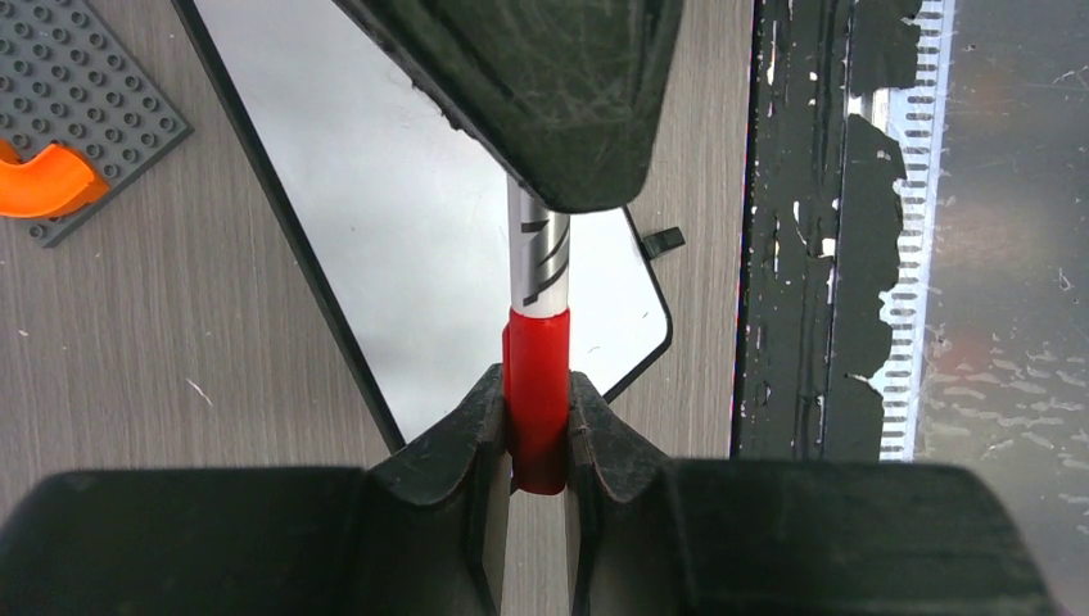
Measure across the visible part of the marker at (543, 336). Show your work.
Physical span ≈ 1.2 cm
Endpoints: (504, 336), (569, 336)
Span in pixels = 569 − 504 = 65 px
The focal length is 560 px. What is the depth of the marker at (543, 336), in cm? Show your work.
Distance from the camera = focal length × physical span ÷ span in pixels = 560 × 1.2 ÷ 65 = 10.3 cm
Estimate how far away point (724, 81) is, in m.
0.368
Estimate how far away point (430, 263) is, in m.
0.231
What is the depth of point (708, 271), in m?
0.382
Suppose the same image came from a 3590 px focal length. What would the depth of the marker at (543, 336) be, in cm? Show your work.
Distance from the camera = focal length × physical span ÷ span in pixels = 3590 × 1.2 ÷ 65 = 66.3 cm
